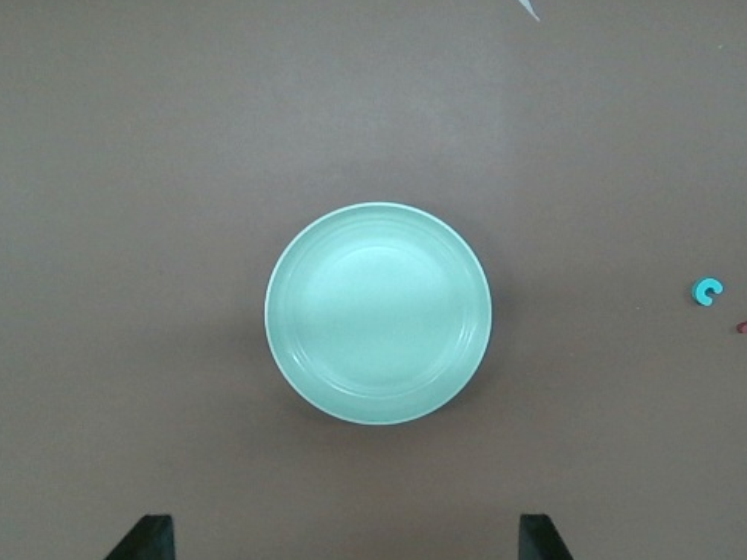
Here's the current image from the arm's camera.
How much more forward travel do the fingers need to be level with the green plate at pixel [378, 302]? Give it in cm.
Something like 37.7 centimetres.
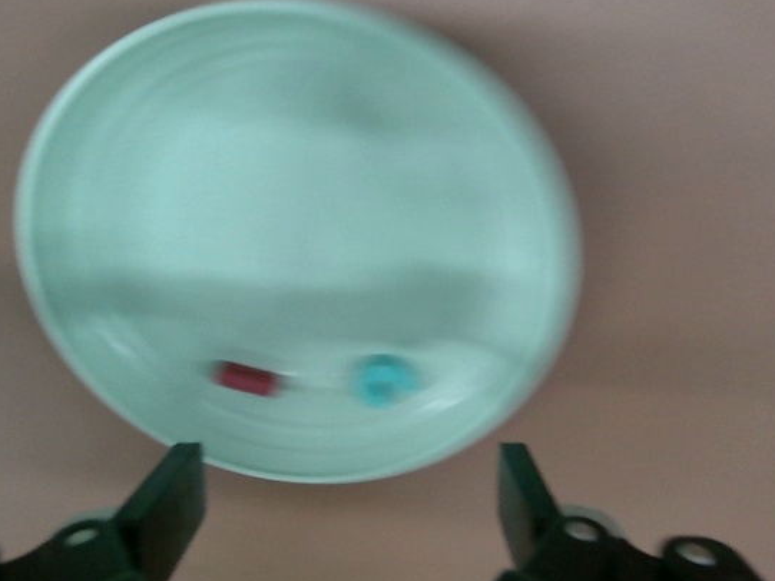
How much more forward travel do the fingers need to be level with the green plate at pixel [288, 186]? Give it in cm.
Something like 5.7 centimetres.
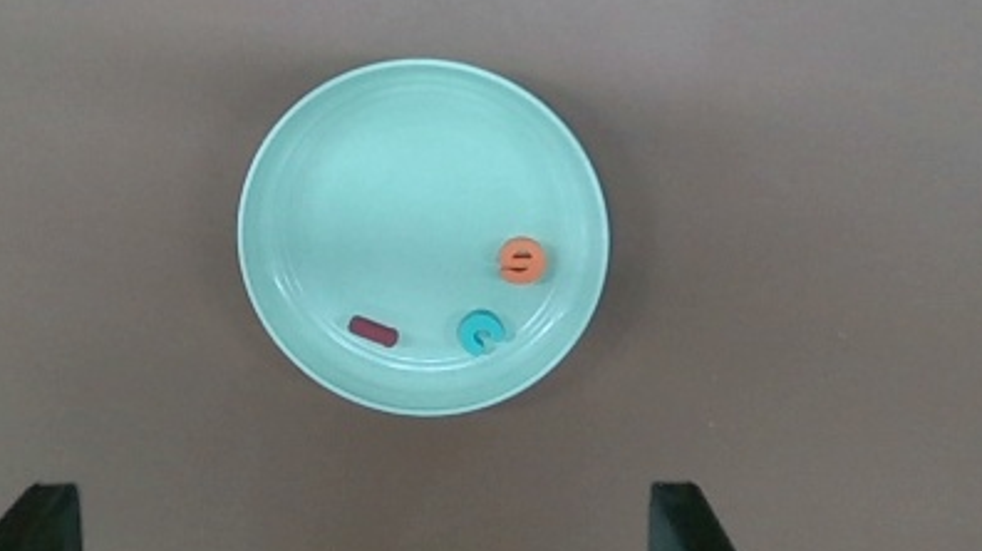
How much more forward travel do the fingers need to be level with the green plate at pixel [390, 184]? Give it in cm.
Something like 36.9 centimetres.
